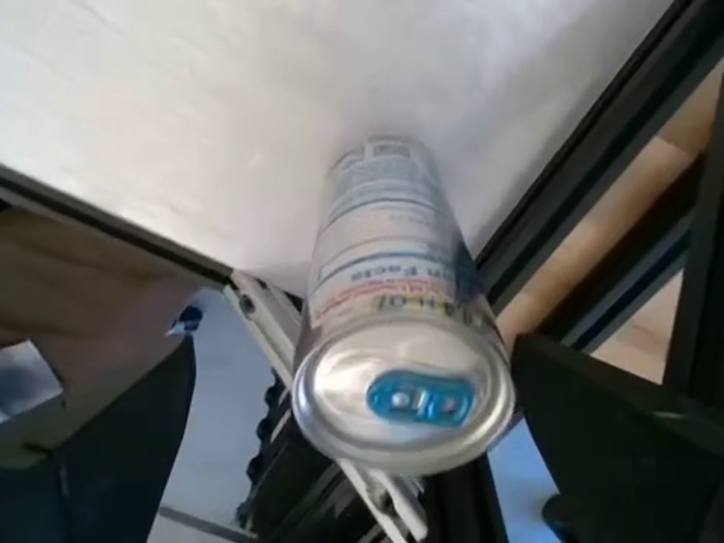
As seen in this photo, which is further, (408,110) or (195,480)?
(195,480)

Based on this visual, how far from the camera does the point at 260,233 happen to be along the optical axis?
0.246 m

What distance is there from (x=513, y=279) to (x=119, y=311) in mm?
529

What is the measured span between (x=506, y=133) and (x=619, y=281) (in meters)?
0.087

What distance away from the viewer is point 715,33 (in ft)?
0.622

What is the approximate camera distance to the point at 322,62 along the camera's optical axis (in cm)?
20.4

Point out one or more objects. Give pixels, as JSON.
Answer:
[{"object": "silver can", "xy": [389, 255]}]

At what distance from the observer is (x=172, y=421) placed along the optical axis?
89mm

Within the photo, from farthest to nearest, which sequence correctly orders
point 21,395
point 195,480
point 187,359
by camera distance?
point 195,480 > point 21,395 > point 187,359

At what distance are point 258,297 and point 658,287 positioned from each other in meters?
0.190

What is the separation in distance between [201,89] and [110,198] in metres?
0.076

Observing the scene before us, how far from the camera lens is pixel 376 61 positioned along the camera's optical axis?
0.668 ft

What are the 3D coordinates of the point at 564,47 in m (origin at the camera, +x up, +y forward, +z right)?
(0.089, 0.202, 0.080)

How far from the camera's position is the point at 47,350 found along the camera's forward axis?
0.576 metres

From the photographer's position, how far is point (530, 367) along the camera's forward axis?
10.8 centimetres

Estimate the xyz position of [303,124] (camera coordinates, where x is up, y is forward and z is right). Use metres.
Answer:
(0.066, 0.217, -0.026)

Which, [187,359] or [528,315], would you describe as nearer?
[187,359]

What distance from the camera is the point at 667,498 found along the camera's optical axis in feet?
0.241
